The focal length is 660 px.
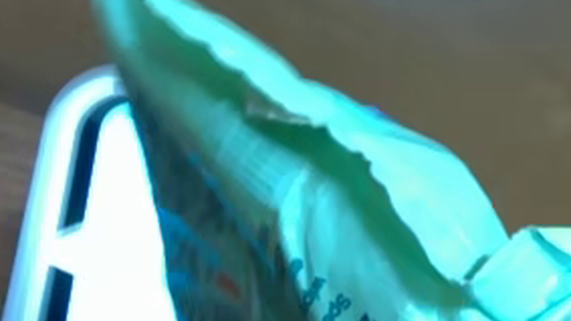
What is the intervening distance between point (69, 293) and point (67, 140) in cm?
4.0

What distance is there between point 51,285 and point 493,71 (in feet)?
0.54

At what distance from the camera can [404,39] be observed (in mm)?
240

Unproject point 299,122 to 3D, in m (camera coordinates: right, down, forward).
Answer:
(0.002, -0.005, 0.088)

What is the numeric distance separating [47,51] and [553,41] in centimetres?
19.9

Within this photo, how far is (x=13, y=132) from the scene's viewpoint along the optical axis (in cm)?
28.1

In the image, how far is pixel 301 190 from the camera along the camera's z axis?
3.40 inches

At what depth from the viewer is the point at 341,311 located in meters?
0.08

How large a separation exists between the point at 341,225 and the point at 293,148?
13 millimetres

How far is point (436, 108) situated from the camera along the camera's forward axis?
258 mm

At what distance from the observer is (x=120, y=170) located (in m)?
0.18

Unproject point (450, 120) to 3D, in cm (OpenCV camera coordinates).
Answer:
(6.8, -1.7, 26.1)

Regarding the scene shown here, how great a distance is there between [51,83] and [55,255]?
138 mm

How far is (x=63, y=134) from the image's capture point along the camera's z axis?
0.598 ft

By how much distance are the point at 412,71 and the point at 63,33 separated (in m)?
0.14

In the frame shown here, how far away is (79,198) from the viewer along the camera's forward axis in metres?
0.18

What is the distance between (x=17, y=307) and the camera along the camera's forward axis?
0.544 ft

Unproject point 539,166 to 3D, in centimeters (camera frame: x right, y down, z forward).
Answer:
(10.9, 0.3, 26.8)

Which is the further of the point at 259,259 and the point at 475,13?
the point at 475,13
